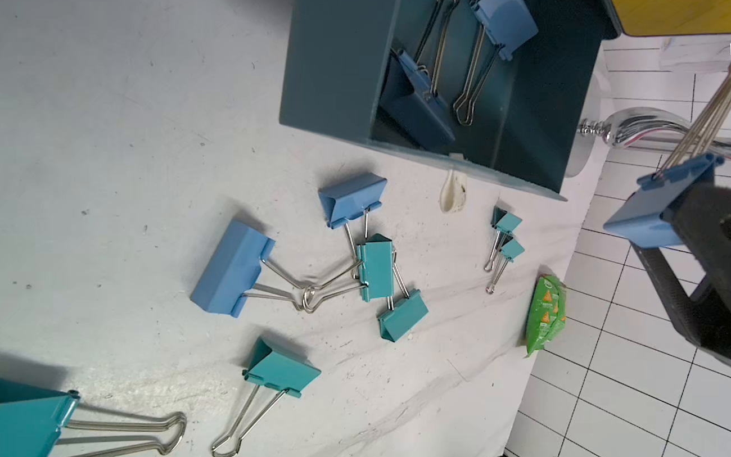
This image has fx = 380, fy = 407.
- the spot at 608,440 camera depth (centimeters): 64.9
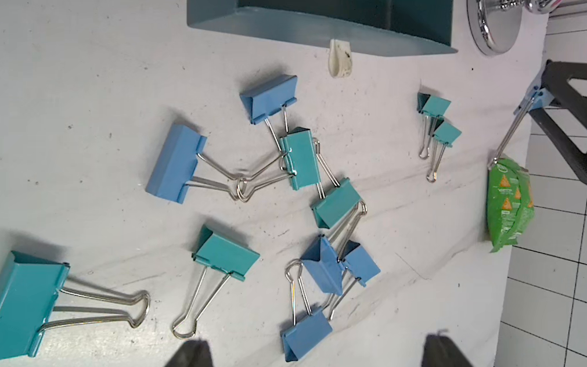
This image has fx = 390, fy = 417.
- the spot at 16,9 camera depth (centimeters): 22.5
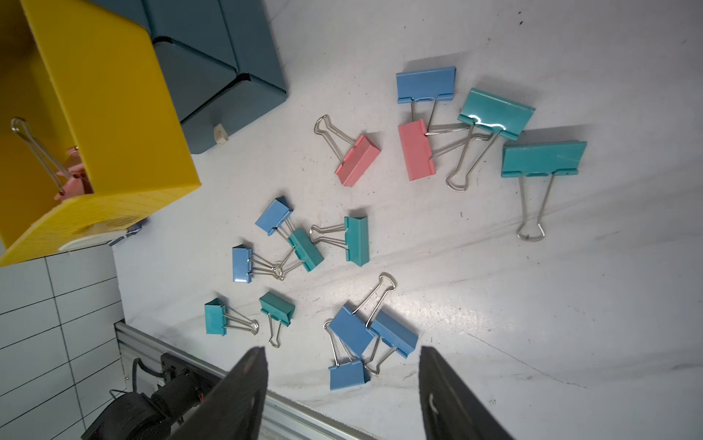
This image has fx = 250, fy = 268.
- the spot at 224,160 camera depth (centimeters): 36.7
